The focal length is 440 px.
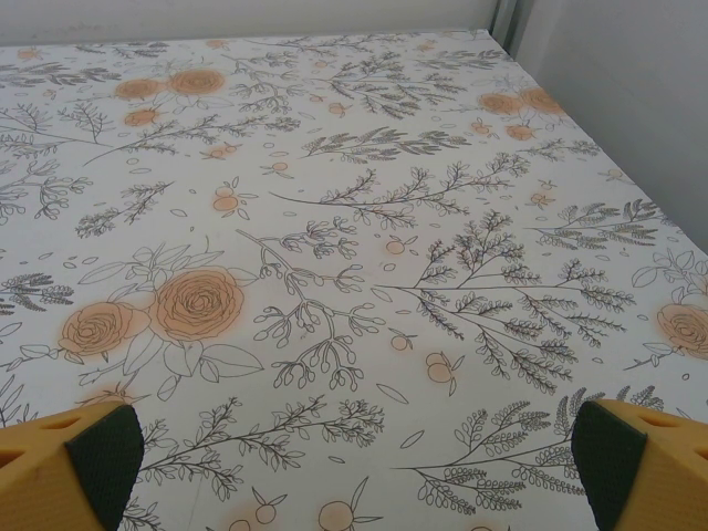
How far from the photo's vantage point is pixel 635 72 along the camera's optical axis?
35.6cm

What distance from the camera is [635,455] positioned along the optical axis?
0.075 metres

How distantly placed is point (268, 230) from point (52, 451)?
161 millimetres

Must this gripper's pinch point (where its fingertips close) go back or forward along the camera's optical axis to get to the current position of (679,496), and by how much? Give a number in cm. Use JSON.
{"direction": "back", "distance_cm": 2.8}

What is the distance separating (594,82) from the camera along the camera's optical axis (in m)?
0.395

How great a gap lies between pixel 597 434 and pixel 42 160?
29.7cm

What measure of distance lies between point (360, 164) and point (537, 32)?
0.311 metres

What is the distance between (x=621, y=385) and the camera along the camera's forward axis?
0.177 metres

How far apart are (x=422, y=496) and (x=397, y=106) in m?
0.253

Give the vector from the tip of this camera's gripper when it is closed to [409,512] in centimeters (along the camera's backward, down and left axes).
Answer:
(-4.9, 4.8, -1.7)

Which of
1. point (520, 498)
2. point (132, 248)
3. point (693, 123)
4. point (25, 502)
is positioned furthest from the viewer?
point (693, 123)

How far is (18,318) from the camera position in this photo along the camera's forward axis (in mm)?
182

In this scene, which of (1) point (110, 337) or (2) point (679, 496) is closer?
(2) point (679, 496)

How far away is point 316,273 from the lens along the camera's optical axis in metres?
0.207

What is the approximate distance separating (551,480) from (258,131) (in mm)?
246

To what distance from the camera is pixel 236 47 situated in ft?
1.183

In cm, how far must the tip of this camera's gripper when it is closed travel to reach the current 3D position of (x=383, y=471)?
6.9

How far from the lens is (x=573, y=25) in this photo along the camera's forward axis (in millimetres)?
408

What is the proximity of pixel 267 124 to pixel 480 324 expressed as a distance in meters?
0.189

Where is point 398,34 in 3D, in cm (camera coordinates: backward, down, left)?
(-39.6, -21.0, -4.0)

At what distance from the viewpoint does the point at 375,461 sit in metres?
0.153

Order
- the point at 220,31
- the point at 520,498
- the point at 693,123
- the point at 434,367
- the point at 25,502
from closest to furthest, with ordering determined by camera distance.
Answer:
1. the point at 25,502
2. the point at 520,498
3. the point at 434,367
4. the point at 693,123
5. the point at 220,31

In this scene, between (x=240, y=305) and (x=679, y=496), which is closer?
(x=679, y=496)

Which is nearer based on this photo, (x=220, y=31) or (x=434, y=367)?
(x=434, y=367)

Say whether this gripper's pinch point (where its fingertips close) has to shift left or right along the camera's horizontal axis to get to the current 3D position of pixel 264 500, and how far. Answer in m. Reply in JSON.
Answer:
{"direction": "left", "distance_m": 0.030}

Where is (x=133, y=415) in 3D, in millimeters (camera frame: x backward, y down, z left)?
(-92, 32, 47)

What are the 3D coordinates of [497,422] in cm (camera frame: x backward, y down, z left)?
(-16.5, 6.0, -5.4)
